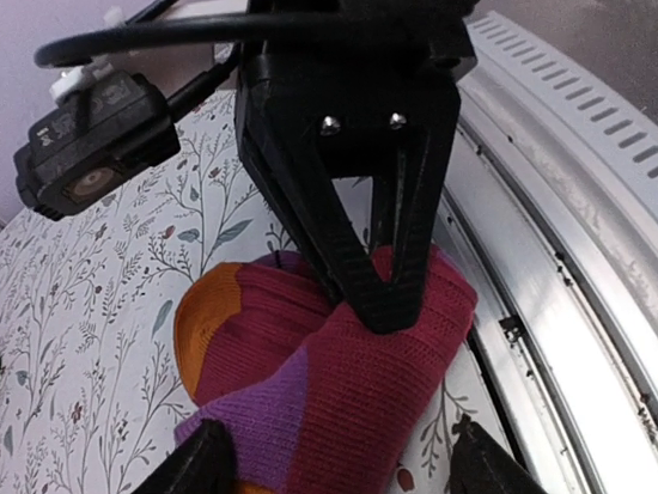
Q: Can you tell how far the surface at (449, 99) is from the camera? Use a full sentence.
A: The camera sees the surface at (449, 99) at a depth of 11.8 cm.
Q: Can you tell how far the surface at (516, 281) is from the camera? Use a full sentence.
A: The camera sees the surface at (516, 281) at a depth of 14.5 cm.
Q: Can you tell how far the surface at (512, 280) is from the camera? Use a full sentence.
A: The camera sees the surface at (512, 280) at a depth of 14.6 cm.
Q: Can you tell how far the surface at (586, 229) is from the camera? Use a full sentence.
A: The camera sees the surface at (586, 229) at a depth of 13.9 cm.
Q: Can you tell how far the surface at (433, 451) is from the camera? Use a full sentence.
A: The camera sees the surface at (433, 451) at a depth of 12.4 cm.
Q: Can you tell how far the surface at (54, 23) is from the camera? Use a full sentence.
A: The camera sees the surface at (54, 23) at a depth of 43.4 cm.
